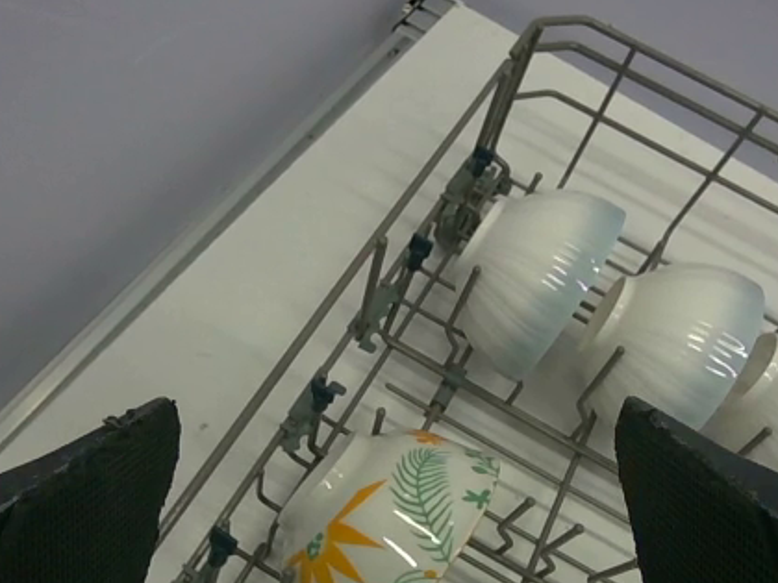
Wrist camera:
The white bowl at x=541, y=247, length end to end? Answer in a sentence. Taking its longest dimension, the white bowl at x=541, y=247 measures about 99 millimeters.
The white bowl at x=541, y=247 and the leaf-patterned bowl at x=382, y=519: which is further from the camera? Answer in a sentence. Ranking the white bowl at x=541, y=247 and the leaf-patterned bowl at x=382, y=519 by depth, the farther comes out as the white bowl.
